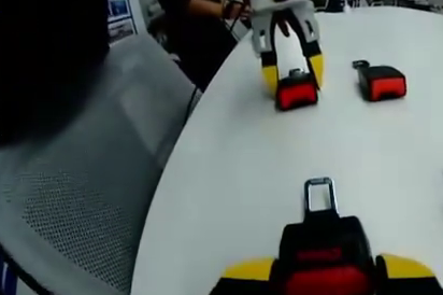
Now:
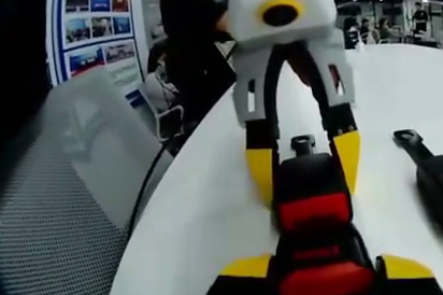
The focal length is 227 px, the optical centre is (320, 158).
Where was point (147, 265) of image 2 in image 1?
[198, 137]
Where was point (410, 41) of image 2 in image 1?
[403, 4]
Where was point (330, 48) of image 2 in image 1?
[306, 12]
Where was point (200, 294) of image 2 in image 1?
[235, 136]
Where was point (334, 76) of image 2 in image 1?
[309, 27]
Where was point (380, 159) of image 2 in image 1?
[339, 75]
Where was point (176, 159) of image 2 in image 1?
[205, 93]
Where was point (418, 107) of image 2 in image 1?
[377, 50]
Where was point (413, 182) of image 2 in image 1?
[356, 83]
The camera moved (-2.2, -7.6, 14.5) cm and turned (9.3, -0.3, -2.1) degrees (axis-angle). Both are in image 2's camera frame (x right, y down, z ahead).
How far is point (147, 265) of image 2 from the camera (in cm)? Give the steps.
Match in image 1: (198, 137)
Lens distortion: too large to triangulate
Estimated depth ≈ 12.8 cm
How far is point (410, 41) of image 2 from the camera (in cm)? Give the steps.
Match in image 1: (403, 4)
Lens distortion: too large to triangulate
Estimated depth ≈ 499.6 cm
